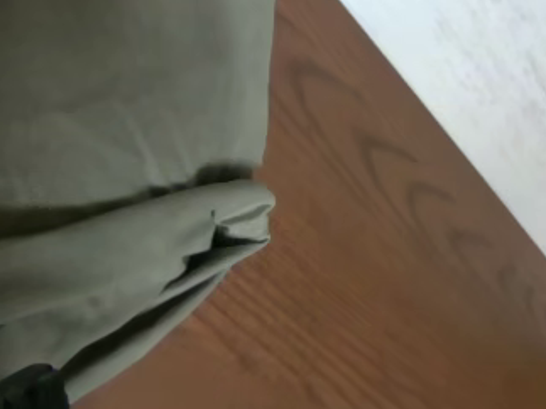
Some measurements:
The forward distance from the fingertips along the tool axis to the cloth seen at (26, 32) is 14 centimeters.
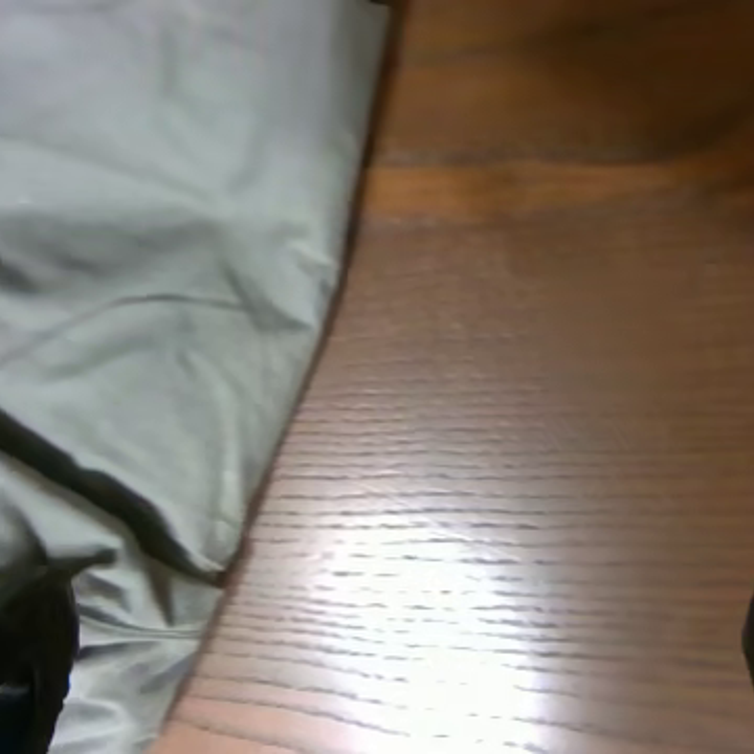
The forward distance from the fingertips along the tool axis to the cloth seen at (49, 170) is 16 centimeters.
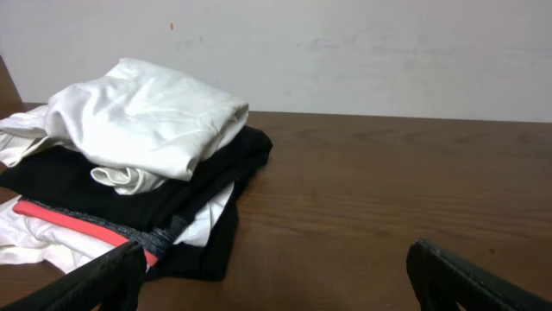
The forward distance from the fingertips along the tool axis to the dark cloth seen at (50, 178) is 14 centimeters.
